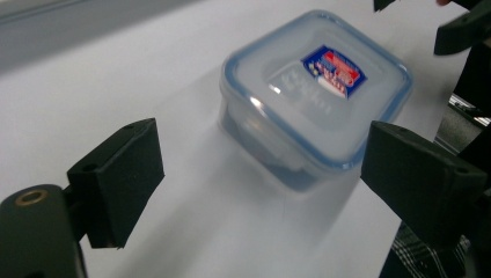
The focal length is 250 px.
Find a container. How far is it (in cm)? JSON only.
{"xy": [315, 93], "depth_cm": 14.1}
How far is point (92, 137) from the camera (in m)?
0.150
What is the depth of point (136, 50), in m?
0.195
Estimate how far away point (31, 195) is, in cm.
6.5
